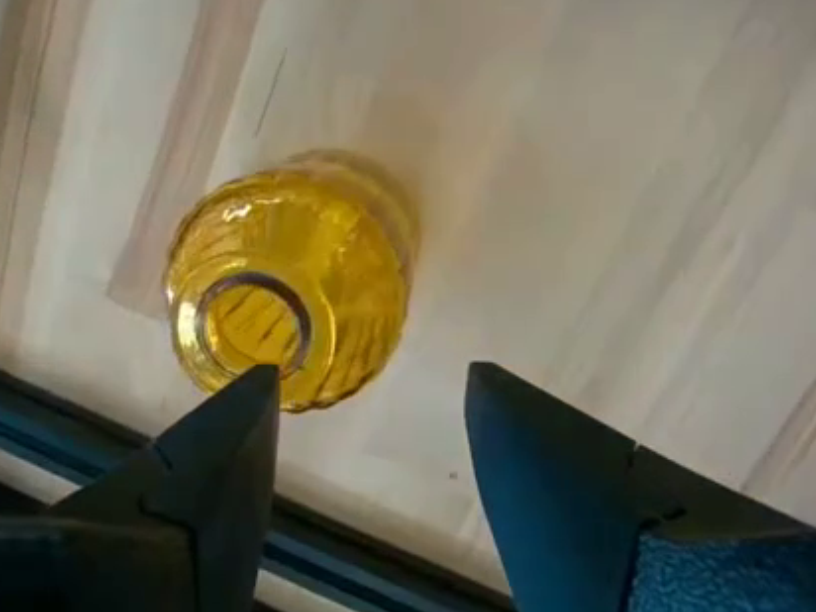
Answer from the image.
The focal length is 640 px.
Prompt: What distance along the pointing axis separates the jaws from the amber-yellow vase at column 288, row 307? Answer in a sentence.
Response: To be level with the amber-yellow vase at column 288, row 307, the gripper must still advance 0.032 metres.

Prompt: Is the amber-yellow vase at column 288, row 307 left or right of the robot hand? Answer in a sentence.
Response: With the gripper as reference, the amber-yellow vase at column 288, row 307 sits to the left.

